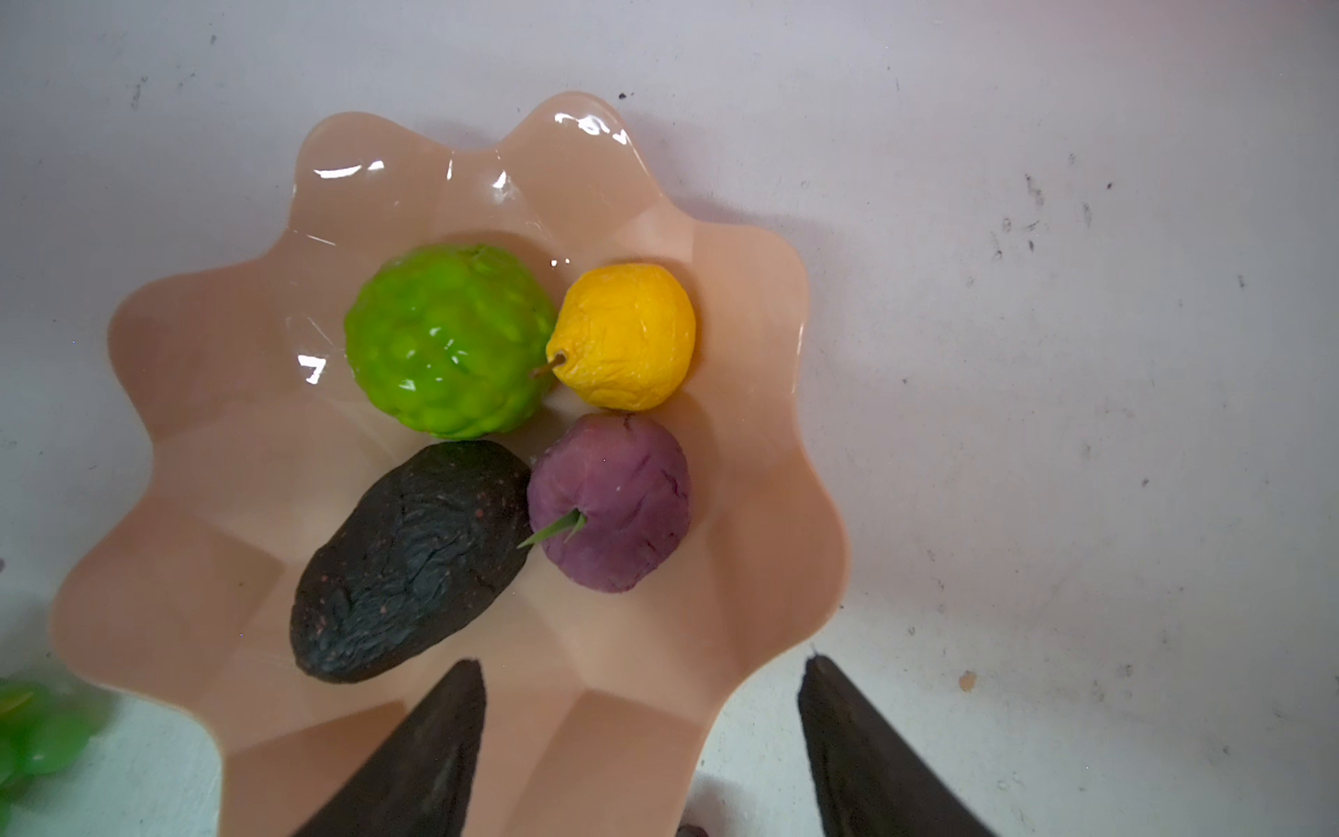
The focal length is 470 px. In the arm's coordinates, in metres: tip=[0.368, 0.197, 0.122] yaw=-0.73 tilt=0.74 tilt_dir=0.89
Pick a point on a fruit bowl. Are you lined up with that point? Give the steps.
Fruit bowl: at (611, 675)
Where the gripper would land, going straight down: (650, 628)
Error right in the image: about -0.014 m
Error up in the image: about -0.014 m
Image right, in the arm's axes = (cos(yaw), sin(yaw)) = (cos(-0.73), sin(-0.73)) = (0.745, -0.667)
Image up, in the arm's axes = (-sin(yaw), cos(yaw)) = (0.667, 0.745)
Move = error right * image right + error up * image up = -0.014 * (0.745, -0.667) + (-0.014) * (0.667, 0.745) = (-0.020, -0.001) m
Target = tip + move = (0.368, 0.197) + (-0.020, -0.001) = (0.348, 0.196) m
Length of the move = sqrt((-0.020)^2 + (-0.001)^2) = 0.02002 m
Lined up (within 0.02 m)? 0.02002 >= 0.02, so no
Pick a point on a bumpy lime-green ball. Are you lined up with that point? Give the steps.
Bumpy lime-green ball: at (448, 323)
Where the gripper would land, going straight down: (650, 628)
Error right in the image: about -0.062 m
Error up in the image: about 0.091 m
Image right, in the arm's axes = (cos(yaw), sin(yaw)) = (cos(-0.73), sin(-0.73)) = (0.745, -0.667)
Image up, in the arm's axes = (-sin(yaw), cos(yaw)) = (0.667, 0.745)
Move = error right * image right + error up * image up = -0.062 * (0.745, -0.667) + 0.091 * (0.667, 0.745) = (0.015, 0.109) m
Target = tip + move = (0.368, 0.197) + (0.015, 0.109) = (0.383, 0.306) m
Length of the move = sqrt(0.015^2 + 0.109^2) = 0.110 m
Lined up (within 0.02 m)? 0.110 >= 0.02, so no
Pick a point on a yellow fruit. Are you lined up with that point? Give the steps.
Yellow fruit: at (625, 333)
Where the gripper would land, going straight down: (650, 628)
Error right in the image: about -0.006 m
Error up in the image: about 0.090 m
Image right, in the arm's axes = (cos(yaw), sin(yaw)) = (cos(-0.73), sin(-0.73)) = (0.745, -0.667)
Image up, in the arm's axes = (-sin(yaw), cos(yaw)) = (0.667, 0.745)
Move = error right * image right + error up * image up = -0.006 * (0.745, -0.667) + 0.090 * (0.667, 0.745) = (0.056, 0.071) m
Target = tip + move = (0.368, 0.197) + (0.056, 0.071) = (0.424, 0.268) m
Length of the move = sqrt(0.056^2 + 0.071^2) = 0.090 m
Lined up (within 0.02 m)? 0.090 >= 0.02, so no
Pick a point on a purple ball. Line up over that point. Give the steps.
Purple ball: at (611, 472)
Where the gripper would land, going straight down: (650, 628)
Error right in the image: about -0.012 m
Error up in the image: about 0.047 m
Image right, in the arm's axes = (cos(yaw), sin(yaw)) = (cos(-0.73), sin(-0.73)) = (0.745, -0.667)
Image up, in the arm's axes = (-sin(yaw), cos(yaw)) = (0.667, 0.745)
Move = error right * image right + error up * image up = -0.012 * (0.745, -0.667) + 0.047 * (0.667, 0.745) = (0.022, 0.043) m
Target = tip + move = (0.368, 0.197) + (0.022, 0.043) = (0.390, 0.240) m
Length of the move = sqrt(0.022^2 + 0.043^2) = 0.048 m
Lined up before the move (within 0.02 m)? 0.048 >= 0.02, so no
